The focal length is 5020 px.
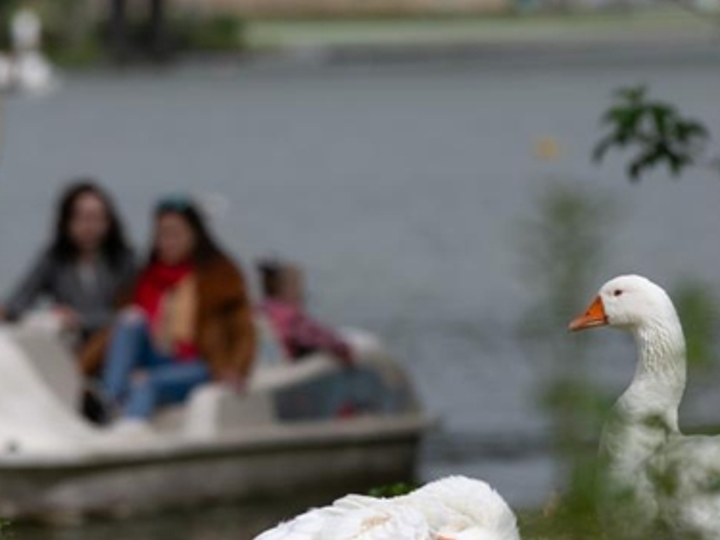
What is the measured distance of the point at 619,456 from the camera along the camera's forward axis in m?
10.4

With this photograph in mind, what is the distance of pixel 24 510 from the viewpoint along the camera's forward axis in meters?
23.8

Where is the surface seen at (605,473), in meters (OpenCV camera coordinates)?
(0.39, 0.32, 7.99)

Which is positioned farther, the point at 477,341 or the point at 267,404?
the point at 477,341

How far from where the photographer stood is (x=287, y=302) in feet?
86.2

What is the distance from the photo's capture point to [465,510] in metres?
11.2

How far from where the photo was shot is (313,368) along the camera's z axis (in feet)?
84.3

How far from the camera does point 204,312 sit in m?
24.2

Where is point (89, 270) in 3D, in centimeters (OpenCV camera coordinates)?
(-135, 0, 2503)

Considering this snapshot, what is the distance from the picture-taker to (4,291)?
177 ft

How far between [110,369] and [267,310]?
1.82 metres

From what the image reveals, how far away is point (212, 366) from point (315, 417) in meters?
1.23

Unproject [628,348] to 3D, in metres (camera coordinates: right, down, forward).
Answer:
(2.06, 0.60, 38.49)

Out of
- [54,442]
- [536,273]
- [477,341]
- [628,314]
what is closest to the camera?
[536,273]

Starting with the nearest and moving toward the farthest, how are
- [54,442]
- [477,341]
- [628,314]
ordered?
[628,314] < [54,442] < [477,341]

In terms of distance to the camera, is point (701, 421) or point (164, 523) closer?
point (701, 421)

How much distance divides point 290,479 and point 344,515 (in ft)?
49.0

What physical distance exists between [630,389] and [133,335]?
11.6 m

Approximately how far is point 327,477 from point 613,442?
1604 centimetres

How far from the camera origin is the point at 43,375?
2392cm

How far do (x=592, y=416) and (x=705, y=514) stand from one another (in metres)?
2.13

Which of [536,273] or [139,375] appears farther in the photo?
[139,375]

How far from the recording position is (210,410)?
2444 cm
